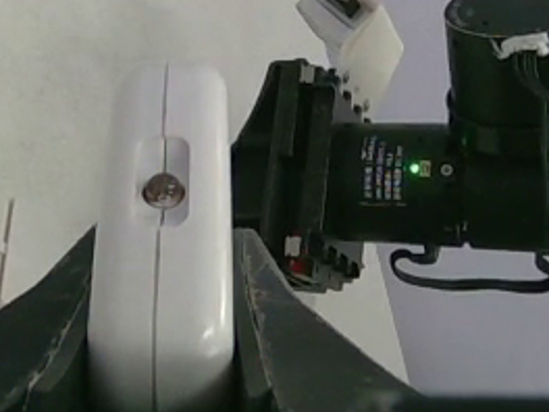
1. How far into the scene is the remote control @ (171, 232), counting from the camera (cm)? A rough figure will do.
10 cm
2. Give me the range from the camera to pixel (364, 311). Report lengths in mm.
775 mm
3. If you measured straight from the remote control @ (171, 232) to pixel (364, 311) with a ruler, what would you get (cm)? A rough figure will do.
69 cm
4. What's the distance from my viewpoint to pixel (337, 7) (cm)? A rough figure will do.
40 cm
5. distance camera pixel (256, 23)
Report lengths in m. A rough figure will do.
0.70 m
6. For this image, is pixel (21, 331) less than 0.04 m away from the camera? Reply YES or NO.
NO
